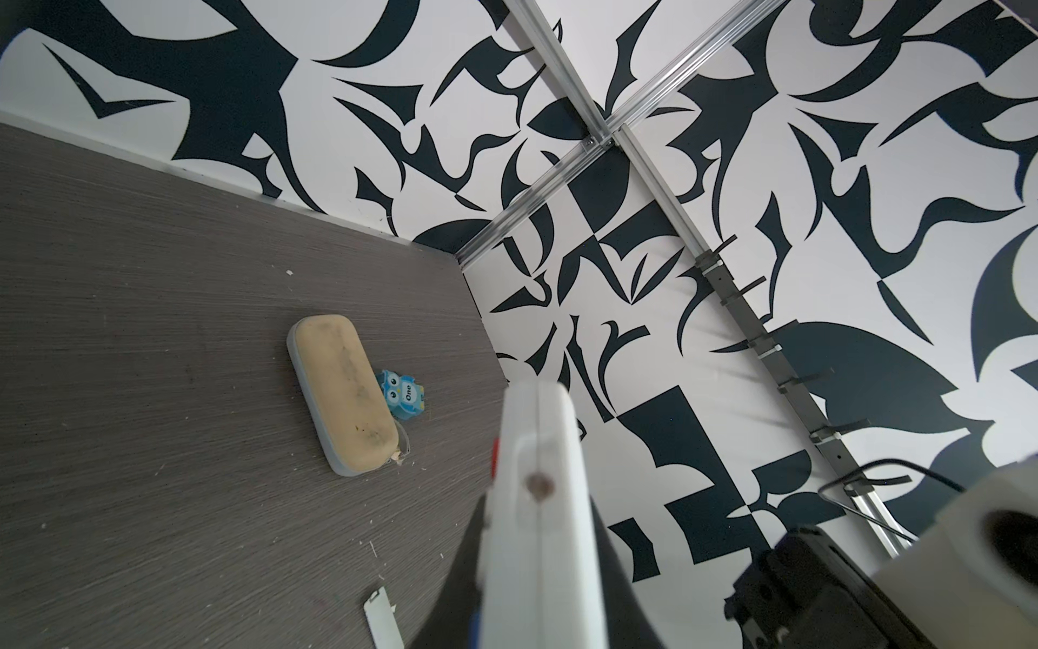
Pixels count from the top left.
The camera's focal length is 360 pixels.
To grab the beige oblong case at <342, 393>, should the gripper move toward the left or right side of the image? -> Left.
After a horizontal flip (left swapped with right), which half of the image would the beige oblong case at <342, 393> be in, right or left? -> Right.
